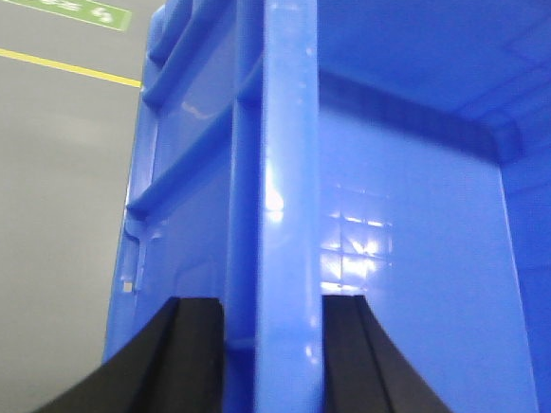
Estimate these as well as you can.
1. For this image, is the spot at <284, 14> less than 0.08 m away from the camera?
no
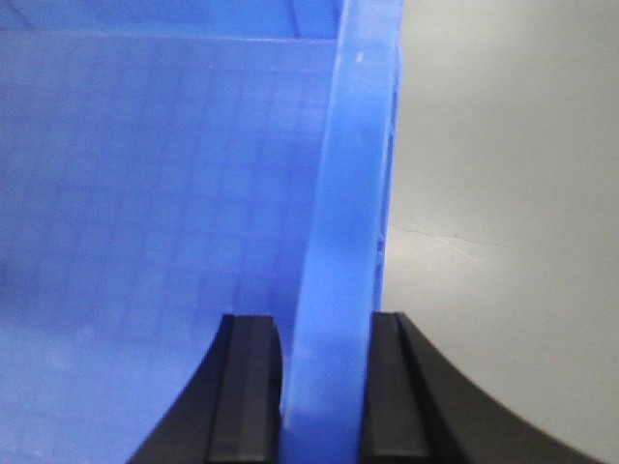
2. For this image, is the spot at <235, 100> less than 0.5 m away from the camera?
yes
